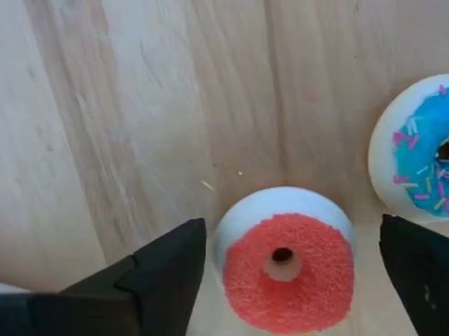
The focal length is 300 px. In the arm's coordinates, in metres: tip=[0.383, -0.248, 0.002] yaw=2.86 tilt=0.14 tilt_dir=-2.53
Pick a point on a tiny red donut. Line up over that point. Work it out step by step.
Tiny red donut: pixel (298, 306)
Spot straight below the gripper: (290, 223)
Error right in the image: about -0.002 m
Error up in the image: about -0.016 m
Image right, in the arm's axes = (cos(yaw), sin(yaw)) = (cos(2.86), sin(2.86)) = (-0.961, 0.278)
Image up, in the arm's axes = (-sin(yaw), cos(yaw)) = (-0.278, -0.961)
Move = error right * image right + error up * image up = -0.002 * (-0.961, 0.278) + (-0.016) * (-0.278, -0.961) = (0.006, 0.015) m
Goal = tip + move = (0.383, -0.248) + (0.006, 0.015) = (0.389, -0.233) m
Distance to move = sqrt(0.006^2 + 0.015^2) = 0.016 m
Already lined up (within 0.02 m)? 0.016 < 0.02, so yes
